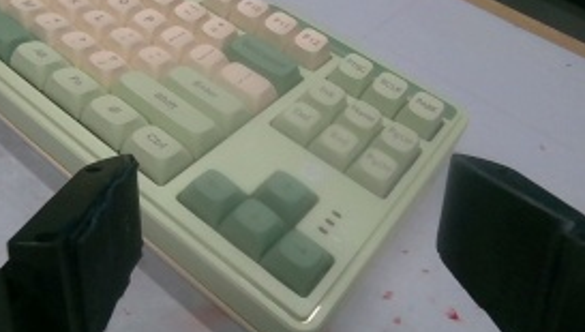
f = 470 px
Query: how about the surface at (476,311), is it farther than 85 millimetres from the camera
Return a boolean.
Result: True
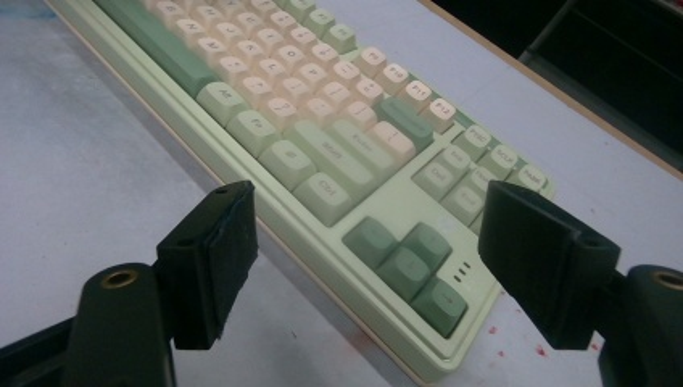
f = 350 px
Query: how about the surface at (511,107), is it farther than 240 millimetres from the camera
Return a boolean.
Result: True
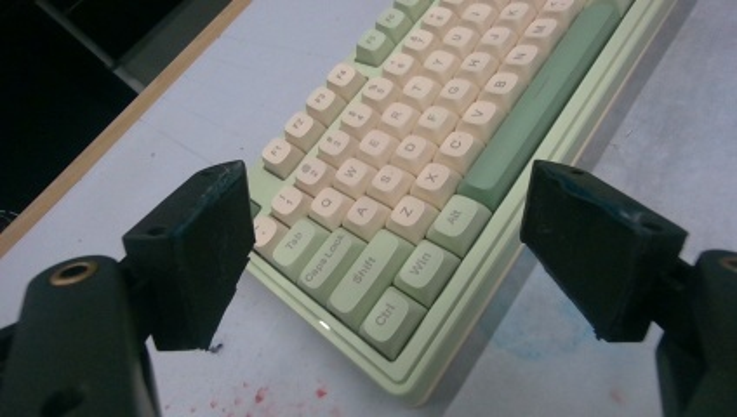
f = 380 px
Query: how about the surface at (47,165), is it farther than 3400 millimetres from the camera
Return a boolean.
Result: False
